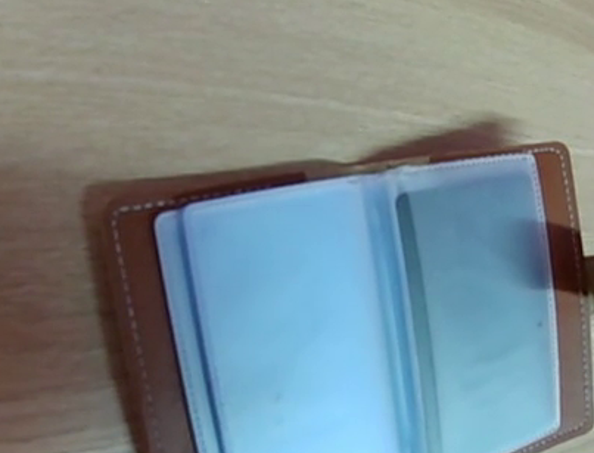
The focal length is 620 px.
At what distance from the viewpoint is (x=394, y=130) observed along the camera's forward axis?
19.0 centimetres

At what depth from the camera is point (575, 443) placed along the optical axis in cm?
24.0

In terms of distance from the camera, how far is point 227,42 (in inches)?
6.38

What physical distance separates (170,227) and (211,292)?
0.018m

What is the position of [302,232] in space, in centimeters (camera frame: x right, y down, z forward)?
(0.2, 0.1, 15.8)

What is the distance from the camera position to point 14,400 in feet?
0.416

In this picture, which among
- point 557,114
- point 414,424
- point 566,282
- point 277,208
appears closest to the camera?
point 277,208

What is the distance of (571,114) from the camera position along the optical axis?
0.248 meters

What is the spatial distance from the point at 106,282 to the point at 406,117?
10.6 centimetres

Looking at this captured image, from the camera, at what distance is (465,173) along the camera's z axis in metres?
0.184

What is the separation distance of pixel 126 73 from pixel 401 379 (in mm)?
113

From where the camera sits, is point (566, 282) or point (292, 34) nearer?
point (292, 34)

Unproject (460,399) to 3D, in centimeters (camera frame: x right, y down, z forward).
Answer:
(5.1, 5.1, 17.9)

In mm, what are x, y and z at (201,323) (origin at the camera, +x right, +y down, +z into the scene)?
(-22, 23, 143)

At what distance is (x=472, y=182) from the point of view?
184mm

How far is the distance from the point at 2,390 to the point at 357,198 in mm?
103

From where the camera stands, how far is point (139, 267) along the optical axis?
14.1 cm

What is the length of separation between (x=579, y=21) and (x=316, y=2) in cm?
15.8

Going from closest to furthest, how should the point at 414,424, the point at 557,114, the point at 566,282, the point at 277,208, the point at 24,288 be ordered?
the point at 24,288
the point at 277,208
the point at 414,424
the point at 566,282
the point at 557,114

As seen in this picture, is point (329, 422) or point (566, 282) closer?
point (329, 422)

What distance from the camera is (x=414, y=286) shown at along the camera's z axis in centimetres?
17.5

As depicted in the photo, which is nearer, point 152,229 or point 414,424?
point 152,229

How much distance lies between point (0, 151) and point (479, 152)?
152 mm
